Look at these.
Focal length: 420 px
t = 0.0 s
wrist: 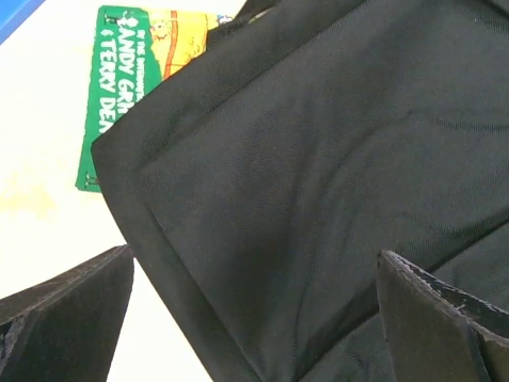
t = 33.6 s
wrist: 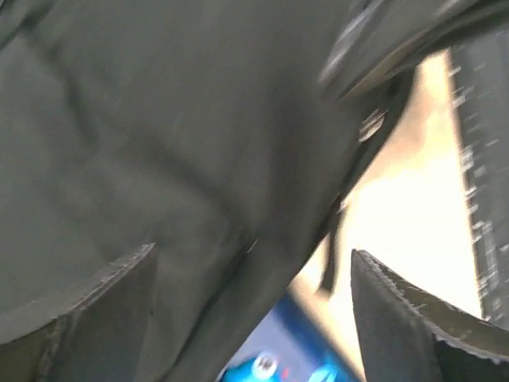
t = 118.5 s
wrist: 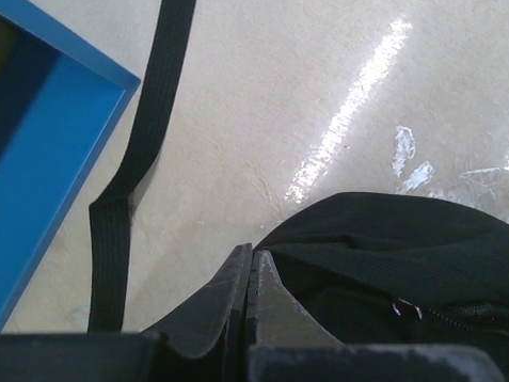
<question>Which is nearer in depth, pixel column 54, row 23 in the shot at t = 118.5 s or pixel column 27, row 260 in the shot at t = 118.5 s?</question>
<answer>Pixel column 54, row 23 in the shot at t = 118.5 s.</answer>
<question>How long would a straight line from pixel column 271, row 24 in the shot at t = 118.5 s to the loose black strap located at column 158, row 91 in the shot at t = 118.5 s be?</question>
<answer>0.091 m.</answer>
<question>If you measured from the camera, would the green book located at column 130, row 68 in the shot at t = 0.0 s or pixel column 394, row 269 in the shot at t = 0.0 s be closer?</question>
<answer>Pixel column 394, row 269 in the shot at t = 0.0 s.</answer>
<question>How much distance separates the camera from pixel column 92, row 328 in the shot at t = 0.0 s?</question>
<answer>0.115 m.</answer>
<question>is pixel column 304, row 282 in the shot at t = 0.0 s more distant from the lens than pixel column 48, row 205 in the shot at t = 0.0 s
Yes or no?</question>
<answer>No.</answer>
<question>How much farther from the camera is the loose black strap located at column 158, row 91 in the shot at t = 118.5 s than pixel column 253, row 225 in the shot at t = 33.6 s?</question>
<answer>0.042 m.</answer>
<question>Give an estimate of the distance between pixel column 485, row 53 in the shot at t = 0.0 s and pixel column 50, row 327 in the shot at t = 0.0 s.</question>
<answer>0.255 m.</answer>
